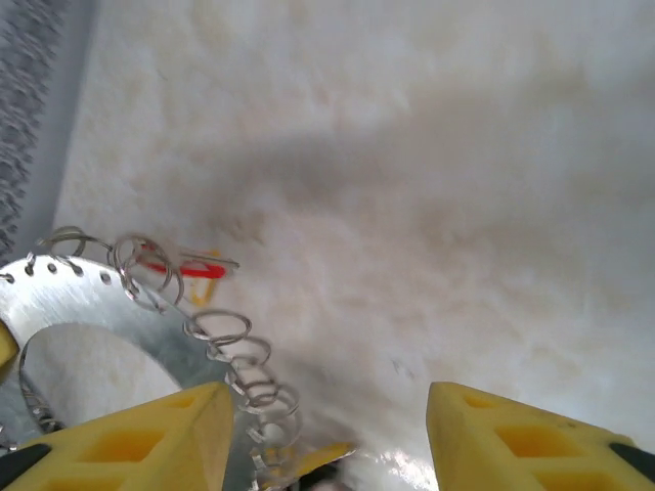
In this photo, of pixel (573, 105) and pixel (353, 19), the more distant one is pixel (353, 19).
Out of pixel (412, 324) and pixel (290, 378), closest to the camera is pixel (412, 324).
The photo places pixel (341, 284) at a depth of 24.3 centimeters.
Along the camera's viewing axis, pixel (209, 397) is 8.1 centimeters out.
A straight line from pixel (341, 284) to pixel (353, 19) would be 17.8 centimeters long.
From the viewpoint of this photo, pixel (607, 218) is 16.0 centimeters away.
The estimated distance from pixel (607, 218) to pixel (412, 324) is 9.8 centimeters.
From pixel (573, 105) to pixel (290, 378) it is 21.4 centimeters.
